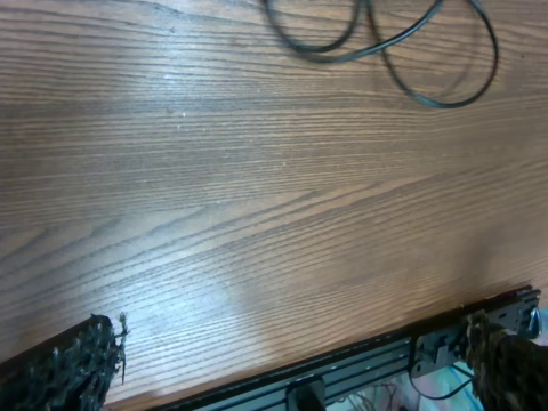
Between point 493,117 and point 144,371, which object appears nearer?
point 144,371

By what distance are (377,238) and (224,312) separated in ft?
0.603

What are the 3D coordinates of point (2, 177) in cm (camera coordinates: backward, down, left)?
(-27.4, -2.0, 19.1)

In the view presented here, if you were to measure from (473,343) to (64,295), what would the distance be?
1.517ft

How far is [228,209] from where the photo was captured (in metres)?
0.340

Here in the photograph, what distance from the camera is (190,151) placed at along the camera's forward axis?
12.28 inches

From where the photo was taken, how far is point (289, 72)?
0.319 meters

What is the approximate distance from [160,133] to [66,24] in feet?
0.301

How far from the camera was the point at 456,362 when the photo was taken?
49.2 centimetres

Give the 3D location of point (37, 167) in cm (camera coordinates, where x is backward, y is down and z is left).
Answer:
(-27.9, -2.8, 17.1)

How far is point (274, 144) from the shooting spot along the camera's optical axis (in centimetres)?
33.5

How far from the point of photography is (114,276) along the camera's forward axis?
32.4 cm

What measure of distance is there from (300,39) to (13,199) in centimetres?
25.4

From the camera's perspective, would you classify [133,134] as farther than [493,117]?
No

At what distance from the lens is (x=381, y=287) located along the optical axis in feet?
1.441

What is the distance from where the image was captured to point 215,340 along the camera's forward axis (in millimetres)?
380

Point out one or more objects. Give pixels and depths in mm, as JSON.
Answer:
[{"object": "metal rail", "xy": [391, 356], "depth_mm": 460}]

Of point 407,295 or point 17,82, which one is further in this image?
point 407,295
